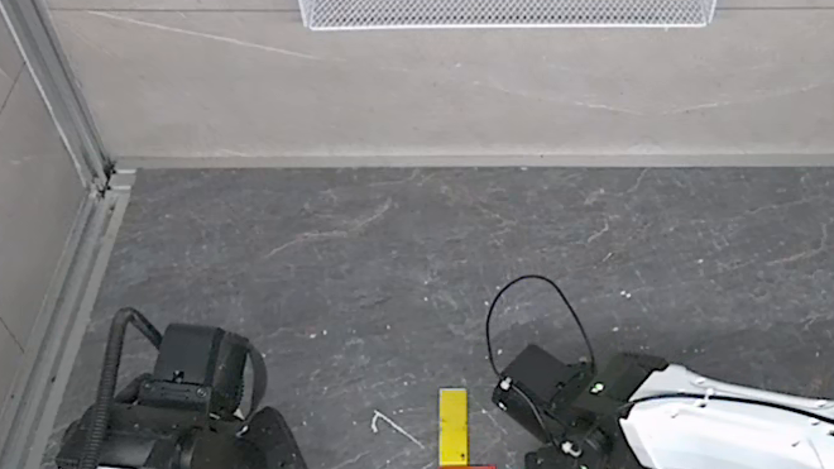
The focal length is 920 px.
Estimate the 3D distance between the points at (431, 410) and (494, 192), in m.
0.334
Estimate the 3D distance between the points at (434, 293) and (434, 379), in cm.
11.9
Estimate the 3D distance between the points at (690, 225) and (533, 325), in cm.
25.6
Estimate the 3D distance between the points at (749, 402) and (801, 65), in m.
0.674
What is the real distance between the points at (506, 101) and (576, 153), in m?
0.133
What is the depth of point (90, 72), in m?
1.159
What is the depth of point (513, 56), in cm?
114.3
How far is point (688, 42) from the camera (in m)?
1.123
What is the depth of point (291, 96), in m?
1.188
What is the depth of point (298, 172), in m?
1.233
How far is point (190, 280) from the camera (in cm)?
111.7
